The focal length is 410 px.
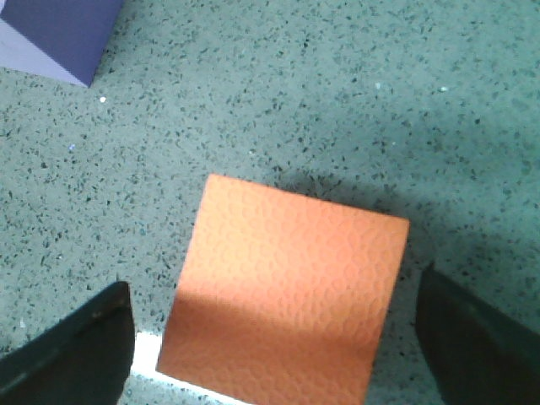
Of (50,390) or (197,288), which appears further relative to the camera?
(197,288)

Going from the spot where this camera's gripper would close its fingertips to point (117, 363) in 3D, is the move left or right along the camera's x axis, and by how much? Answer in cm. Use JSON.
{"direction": "left", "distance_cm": 3.9}

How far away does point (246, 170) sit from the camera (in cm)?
18.7

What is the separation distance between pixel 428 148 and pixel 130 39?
152mm

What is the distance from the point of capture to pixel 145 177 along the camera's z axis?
0.636 ft

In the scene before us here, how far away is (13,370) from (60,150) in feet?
0.495

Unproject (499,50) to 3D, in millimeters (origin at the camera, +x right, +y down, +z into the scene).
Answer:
(100, -61, 181)

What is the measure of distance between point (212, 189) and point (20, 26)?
10.7cm

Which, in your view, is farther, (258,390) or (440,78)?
(440,78)

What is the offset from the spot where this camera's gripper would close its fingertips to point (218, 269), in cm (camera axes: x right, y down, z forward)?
(-1.7, -1.0, 0.0)

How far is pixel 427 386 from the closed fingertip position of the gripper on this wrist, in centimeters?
8.3

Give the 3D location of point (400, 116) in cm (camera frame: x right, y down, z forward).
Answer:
(5.8, -3.3, 18.2)

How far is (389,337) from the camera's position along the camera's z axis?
0.164 m

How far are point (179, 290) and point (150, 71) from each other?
12.7cm

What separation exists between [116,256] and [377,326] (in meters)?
0.126

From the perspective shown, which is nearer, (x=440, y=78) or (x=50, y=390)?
(x=50, y=390)

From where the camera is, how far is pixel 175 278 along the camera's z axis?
0.182 meters

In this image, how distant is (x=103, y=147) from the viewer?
0.657 feet

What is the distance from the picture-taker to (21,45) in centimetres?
17.4

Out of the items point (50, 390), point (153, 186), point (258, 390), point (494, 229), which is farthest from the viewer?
point (153, 186)

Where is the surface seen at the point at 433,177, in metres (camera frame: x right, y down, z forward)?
(0.069, -0.006, 0.174)

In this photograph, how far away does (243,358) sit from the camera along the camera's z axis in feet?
0.366

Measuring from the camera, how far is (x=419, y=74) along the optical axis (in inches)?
7.24

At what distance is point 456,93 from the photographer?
0.180 metres

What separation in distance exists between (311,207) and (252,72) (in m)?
0.102

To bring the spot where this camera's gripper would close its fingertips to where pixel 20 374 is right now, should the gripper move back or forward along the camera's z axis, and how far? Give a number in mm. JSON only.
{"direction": "back", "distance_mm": 45}

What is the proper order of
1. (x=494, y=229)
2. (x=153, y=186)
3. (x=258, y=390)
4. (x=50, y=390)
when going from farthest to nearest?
(x=153, y=186), (x=494, y=229), (x=258, y=390), (x=50, y=390)
